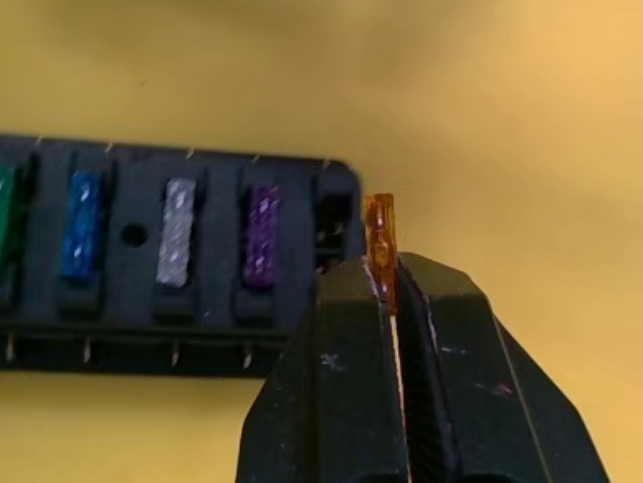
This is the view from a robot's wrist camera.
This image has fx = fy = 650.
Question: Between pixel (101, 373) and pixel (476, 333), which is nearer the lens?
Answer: pixel (476, 333)

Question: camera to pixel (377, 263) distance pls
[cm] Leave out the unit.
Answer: 9.4

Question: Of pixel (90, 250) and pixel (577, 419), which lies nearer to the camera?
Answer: pixel (577, 419)

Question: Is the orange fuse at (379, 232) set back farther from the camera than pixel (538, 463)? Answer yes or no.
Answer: Yes

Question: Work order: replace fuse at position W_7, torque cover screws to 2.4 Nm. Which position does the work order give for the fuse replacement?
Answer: Position W_7

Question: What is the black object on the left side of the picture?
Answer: It is a black fuse box with several coloured fuses in its slots.

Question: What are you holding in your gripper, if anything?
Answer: I am holding a small, translucent orange fuse between the black gripper fingers.

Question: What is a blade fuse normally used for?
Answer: It protects an electrical circuit by breaking the connection when too much current flows.

